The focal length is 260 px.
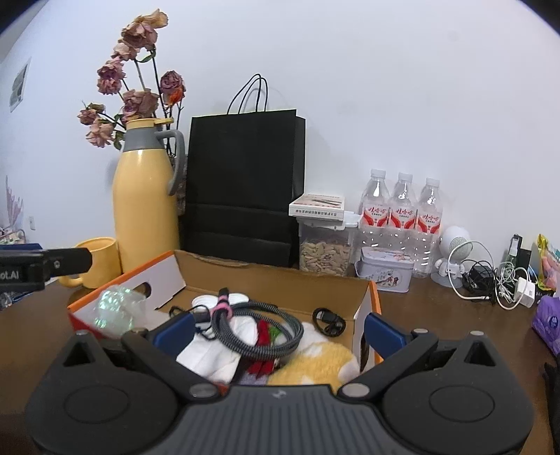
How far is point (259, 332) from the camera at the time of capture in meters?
0.231

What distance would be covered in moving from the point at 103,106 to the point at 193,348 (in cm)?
69.7

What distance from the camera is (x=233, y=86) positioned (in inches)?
21.90

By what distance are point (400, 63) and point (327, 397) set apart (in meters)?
0.664

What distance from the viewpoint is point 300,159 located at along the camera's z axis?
51.8 cm

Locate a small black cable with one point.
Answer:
(327, 320)

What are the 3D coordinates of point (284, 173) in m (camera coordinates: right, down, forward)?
(0.007, -0.149, 0.478)

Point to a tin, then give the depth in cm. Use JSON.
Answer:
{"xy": [383, 273], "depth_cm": 46.5}

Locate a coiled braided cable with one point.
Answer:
[259, 329]

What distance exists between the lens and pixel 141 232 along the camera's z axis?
44.4 cm

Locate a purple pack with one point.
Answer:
(548, 322)

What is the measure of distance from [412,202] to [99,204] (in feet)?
3.295

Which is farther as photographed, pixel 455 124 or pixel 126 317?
pixel 455 124

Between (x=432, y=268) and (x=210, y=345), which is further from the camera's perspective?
(x=432, y=268)

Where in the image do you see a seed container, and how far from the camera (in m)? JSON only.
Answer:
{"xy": [326, 252], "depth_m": 0.490}

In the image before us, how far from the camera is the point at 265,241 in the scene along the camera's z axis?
1.740 feet

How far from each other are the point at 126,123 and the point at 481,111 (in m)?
0.791

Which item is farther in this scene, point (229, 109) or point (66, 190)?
point (66, 190)

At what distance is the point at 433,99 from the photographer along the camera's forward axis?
44.5cm

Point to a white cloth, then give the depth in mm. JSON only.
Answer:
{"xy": [217, 354], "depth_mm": 215}

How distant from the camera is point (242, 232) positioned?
21.33 inches

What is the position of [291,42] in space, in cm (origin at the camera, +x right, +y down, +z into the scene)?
(2.7, -51.3, 48.3)

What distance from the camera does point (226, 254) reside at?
565mm
